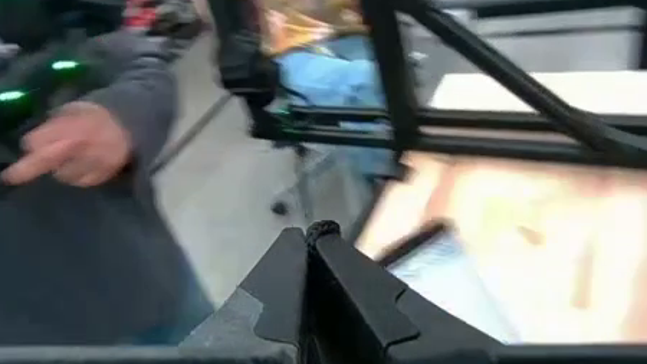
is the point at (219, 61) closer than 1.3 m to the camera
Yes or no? Yes.
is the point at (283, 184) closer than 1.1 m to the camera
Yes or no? No.
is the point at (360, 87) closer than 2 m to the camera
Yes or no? Yes.
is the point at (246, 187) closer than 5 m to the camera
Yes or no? Yes.
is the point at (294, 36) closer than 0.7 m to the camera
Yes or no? No.
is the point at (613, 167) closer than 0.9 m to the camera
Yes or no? Yes.
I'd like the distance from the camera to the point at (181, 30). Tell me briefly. About 3.97 m.
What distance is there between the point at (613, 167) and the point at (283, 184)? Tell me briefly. 1.73 m
